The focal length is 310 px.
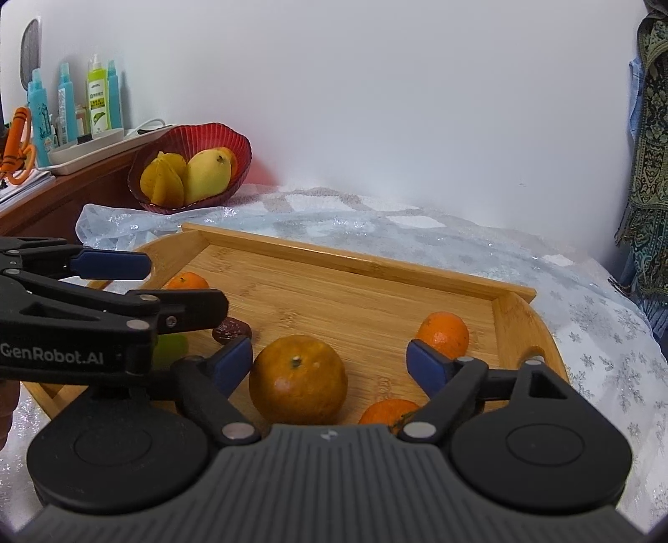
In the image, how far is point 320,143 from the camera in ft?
1.79

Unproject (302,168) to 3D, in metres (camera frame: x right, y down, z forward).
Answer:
(-0.057, -0.192, 0.581)

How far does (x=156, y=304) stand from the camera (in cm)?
10.3

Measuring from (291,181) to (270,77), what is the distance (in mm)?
213

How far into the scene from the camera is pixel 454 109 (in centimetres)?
44.3

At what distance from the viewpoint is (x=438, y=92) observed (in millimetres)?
435

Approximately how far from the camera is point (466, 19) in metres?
0.35

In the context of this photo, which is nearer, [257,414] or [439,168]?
[257,414]

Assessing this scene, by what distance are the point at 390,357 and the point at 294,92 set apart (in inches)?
19.52

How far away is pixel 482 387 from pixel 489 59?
520 millimetres

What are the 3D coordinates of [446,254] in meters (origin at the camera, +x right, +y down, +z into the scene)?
(0.139, -0.016, 0.356)

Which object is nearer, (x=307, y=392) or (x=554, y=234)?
(x=307, y=392)

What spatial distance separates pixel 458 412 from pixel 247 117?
0.62 meters

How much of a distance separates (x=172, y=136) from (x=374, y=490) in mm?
631

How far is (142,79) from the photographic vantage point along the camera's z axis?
1.809ft

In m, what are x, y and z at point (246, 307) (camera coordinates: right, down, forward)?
(-0.069, 0.033, 0.248)

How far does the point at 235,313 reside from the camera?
0.24 metres

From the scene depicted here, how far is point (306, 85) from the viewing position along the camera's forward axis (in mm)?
492

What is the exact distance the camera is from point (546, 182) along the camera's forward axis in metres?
0.45

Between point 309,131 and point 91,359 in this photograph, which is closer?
point 91,359

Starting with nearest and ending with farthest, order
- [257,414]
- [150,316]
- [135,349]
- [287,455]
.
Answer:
[287,455]
[135,349]
[150,316]
[257,414]

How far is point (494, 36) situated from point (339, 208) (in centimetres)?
40.3

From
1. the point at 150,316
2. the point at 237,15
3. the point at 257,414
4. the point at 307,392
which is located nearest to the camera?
the point at 150,316
